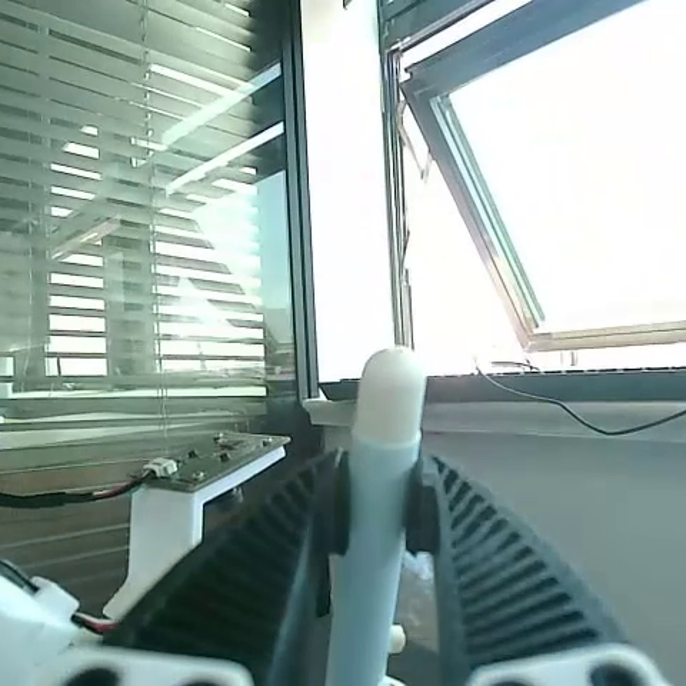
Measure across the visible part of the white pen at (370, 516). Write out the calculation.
Real size ≈ 1.1 cm
Opposite edges: (348, 513), (406, 522)
Apparent size = √((406 − 348)² + (522 − 513)²) = 59 px
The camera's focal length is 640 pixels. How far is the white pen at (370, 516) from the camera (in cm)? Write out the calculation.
Depth = focal length × real size / apparent size = 640 × 1.1 / 59 = 11.9 cm
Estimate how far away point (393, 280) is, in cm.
92.8
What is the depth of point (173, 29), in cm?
76.7
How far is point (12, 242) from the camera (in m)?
0.634
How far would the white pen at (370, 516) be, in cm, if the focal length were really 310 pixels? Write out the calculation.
Depth = focal length × real size / apparent size = 310 × 1.1 / 59 = 5.8 cm
